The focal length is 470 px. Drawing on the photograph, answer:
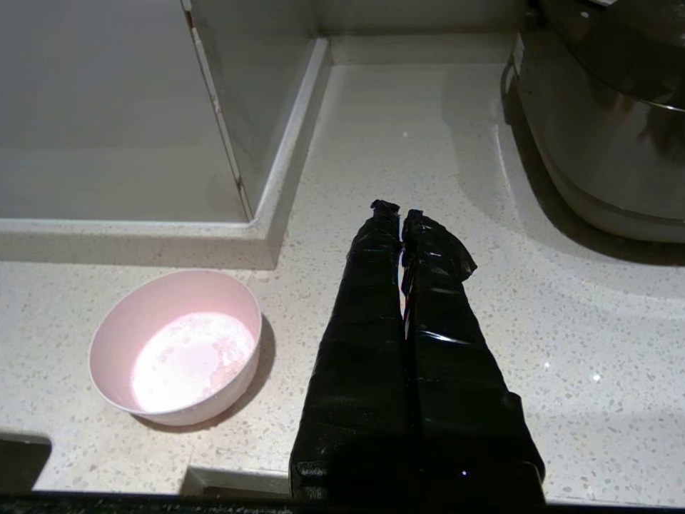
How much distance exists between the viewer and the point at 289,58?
0.521 meters

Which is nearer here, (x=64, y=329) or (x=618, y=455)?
(x=618, y=455)

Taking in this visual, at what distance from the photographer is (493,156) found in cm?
52.4

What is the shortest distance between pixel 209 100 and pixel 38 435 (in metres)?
0.281

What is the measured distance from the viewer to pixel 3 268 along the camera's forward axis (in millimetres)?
460

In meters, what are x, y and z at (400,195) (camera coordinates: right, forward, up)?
(0.063, 0.497, 0.066)

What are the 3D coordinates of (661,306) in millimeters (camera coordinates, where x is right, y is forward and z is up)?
(259, 372, -40)

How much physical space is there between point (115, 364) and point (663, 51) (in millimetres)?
421

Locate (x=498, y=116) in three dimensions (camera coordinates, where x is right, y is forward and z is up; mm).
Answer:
(191, 569, 172)

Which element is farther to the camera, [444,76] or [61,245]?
[444,76]

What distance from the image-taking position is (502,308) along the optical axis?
0.388 meters

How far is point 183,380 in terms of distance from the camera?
36.6cm

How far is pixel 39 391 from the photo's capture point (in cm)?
38.2

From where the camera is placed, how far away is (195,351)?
37.9 centimetres

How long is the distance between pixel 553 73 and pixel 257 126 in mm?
252

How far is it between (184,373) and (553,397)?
27.9cm

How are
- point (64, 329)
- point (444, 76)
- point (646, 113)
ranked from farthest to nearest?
point (444, 76), point (64, 329), point (646, 113)

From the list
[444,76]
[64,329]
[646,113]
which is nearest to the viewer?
[646,113]

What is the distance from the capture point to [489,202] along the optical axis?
475 millimetres

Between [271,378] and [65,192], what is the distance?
22.2 cm

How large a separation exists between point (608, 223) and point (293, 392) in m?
0.283

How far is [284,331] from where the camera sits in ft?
1.298
